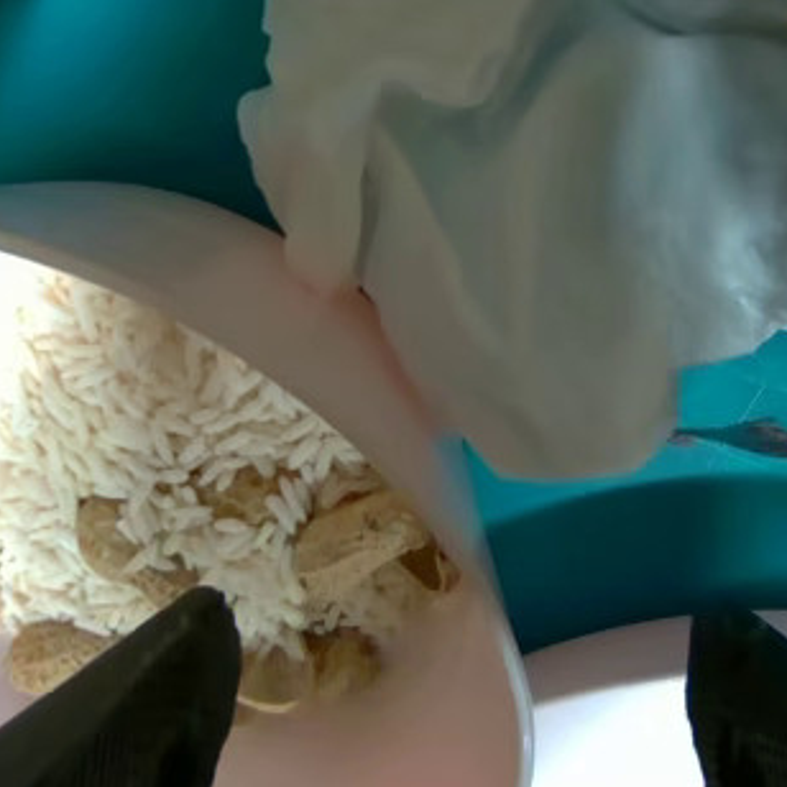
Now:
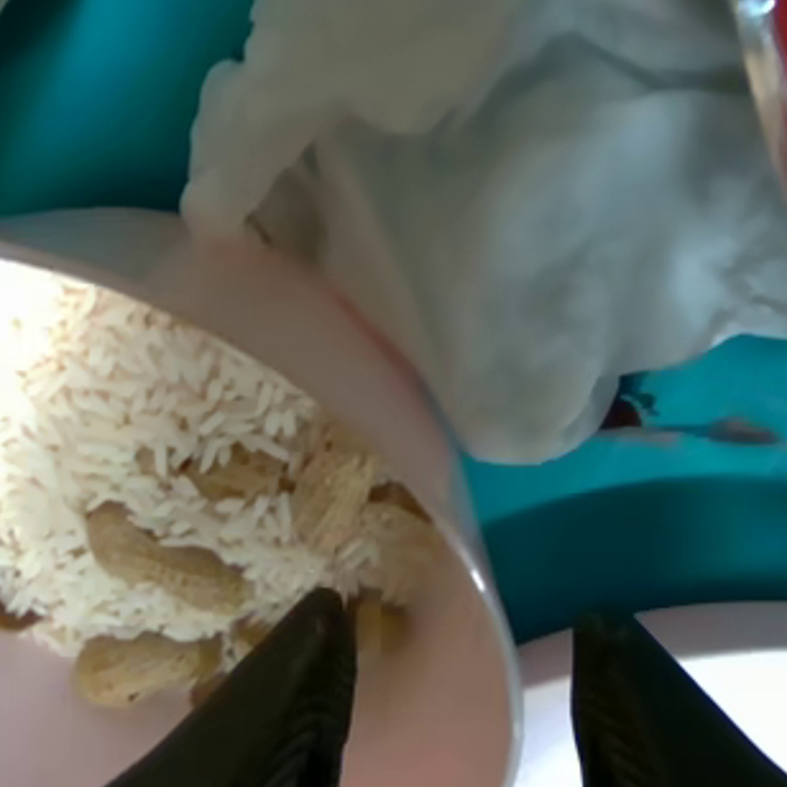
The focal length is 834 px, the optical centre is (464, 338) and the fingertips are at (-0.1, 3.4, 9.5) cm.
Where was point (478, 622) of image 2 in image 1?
[481, 635]
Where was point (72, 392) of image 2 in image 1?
[55, 388]
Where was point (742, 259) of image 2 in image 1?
[786, 239]
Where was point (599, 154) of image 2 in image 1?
[631, 123]
